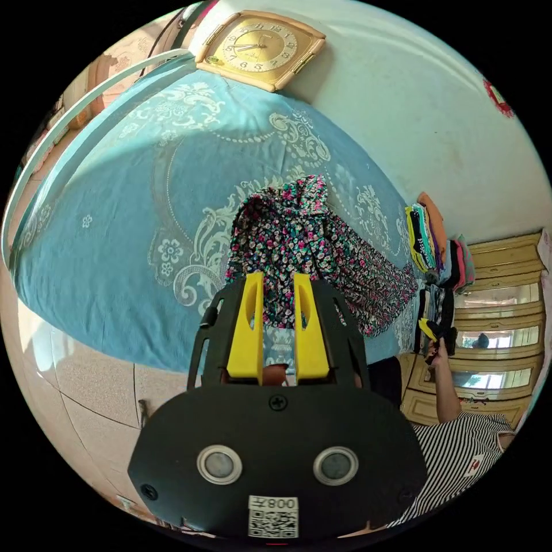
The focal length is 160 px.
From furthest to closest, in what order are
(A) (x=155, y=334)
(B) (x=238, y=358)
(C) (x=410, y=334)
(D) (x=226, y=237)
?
(C) (x=410, y=334), (D) (x=226, y=237), (A) (x=155, y=334), (B) (x=238, y=358)

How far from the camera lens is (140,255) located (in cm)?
20.0

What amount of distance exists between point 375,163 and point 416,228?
47.8 centimetres

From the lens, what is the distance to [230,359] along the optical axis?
66 millimetres

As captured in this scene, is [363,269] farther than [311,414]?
Yes

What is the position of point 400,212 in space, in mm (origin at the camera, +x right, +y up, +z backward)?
(747, 411, -764)

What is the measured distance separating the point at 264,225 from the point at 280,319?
187 mm

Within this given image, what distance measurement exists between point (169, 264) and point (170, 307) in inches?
2.63

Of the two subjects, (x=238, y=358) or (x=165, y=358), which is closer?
(x=238, y=358)

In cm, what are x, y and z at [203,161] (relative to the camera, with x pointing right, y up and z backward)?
(-15.0, 24.2, -25.8)

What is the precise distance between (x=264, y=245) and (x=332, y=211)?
24.4 centimetres

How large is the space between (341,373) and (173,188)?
13.41 inches

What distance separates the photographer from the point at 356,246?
46.3 cm

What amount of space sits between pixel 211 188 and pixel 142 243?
0.526 feet

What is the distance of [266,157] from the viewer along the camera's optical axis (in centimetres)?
33.3

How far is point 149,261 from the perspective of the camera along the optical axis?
20.7 cm

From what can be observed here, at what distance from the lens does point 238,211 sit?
0.255 metres

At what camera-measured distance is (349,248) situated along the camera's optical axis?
42.8 centimetres

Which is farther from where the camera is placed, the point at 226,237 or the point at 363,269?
the point at 363,269

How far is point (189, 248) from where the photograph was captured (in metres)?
0.243

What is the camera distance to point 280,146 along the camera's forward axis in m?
0.359

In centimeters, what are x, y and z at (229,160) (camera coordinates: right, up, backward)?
(-10.3, 25.8, -28.6)

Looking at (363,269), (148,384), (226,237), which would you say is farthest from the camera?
(148,384)
